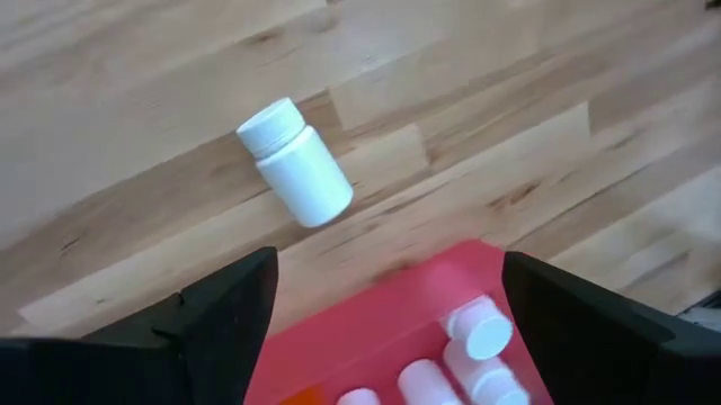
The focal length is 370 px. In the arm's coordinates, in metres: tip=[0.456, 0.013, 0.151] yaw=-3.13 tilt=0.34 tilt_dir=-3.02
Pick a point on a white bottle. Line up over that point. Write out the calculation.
White bottle: at (296, 164)
Where the gripper would land: (317, 184)
Offset right in the picture ≈ -0.011 m
Offset up in the picture ≈ 0.012 m
Picture right, in the arm's axes = (cos(yaw), sin(yaw)) = (cos(-3.13), sin(-3.13)) = (-1.000, -0.012)
Picture up, in the arm's axes = (-sin(yaw), cos(yaw)) = (0.012, -1.000)
Move = offset right * picture right + offset up * picture up = -0.011 * (-1.000, -0.012) + 0.012 * (0.012, -1.000) = (0.011, -0.012) m
New position = tip + move = (0.456, 0.013) + (0.011, -0.012) = (0.467, 0.001) m
Length of the move = sqrt(0.011^2 + (-0.012)^2) = 0.016 m
Already lined up (within 0.02 m)? 0.016 < 0.02, so yes
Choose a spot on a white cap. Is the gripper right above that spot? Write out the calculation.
White cap: at (477, 325)
Where the gripper would land: (317, 184)
Offset right in the picture ≈ 0.096 m
Offset up in the picture ≈ -0.098 m
Picture right, in the arm's axes = (cos(yaw), sin(yaw)) = (cos(-3.13), sin(-3.13)) = (-1.000, -0.012)
Picture up, in the arm's axes = (-sin(yaw), cos(yaw)) = (0.012, -1.000)
Move = offset right * picture right + offset up * picture up = 0.096 * (-1.000, -0.012) + (-0.098) * (0.012, -1.000) = (-0.097, 0.097) m
New position = tip + move = (0.456, 0.013) + (-0.097, 0.097) = (0.359, 0.110) m
Length of the move = sqrt((-0.097)^2 + 0.097^2) = 0.137 m
Lined up (within 0.02 m)? 0.137 >= 0.02, so no
